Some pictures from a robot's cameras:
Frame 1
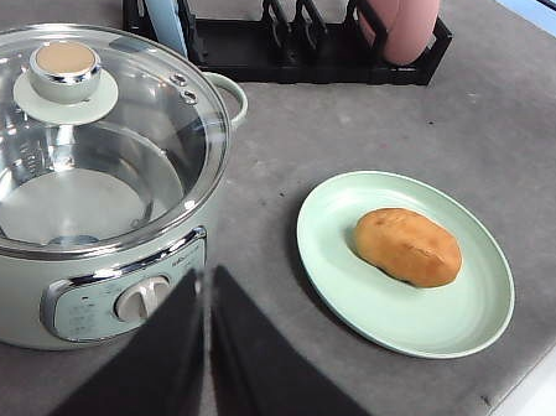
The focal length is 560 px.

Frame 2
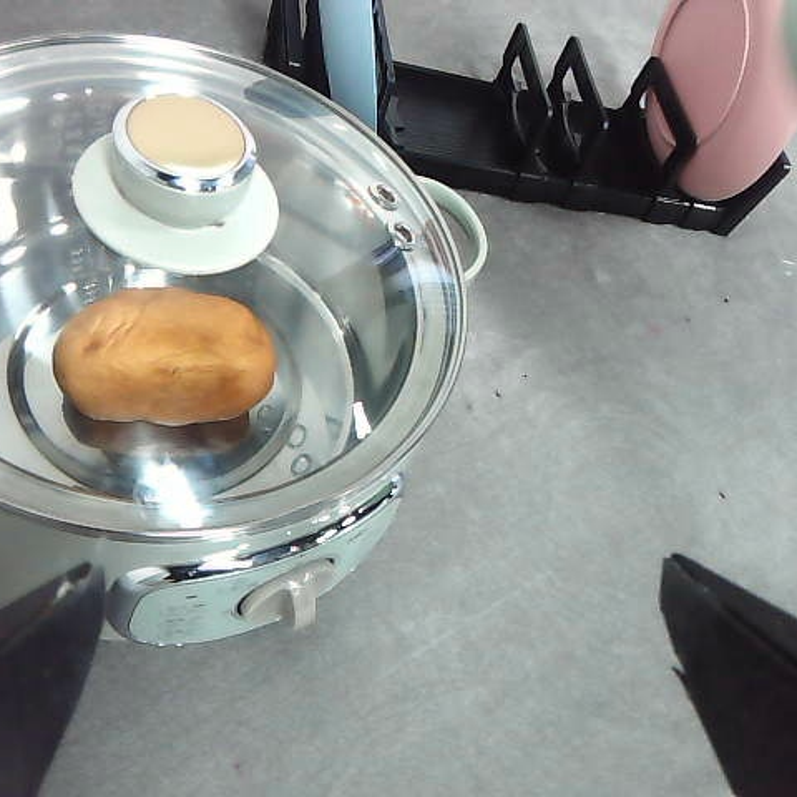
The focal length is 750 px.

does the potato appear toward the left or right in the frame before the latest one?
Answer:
Right
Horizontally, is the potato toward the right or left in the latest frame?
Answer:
Left
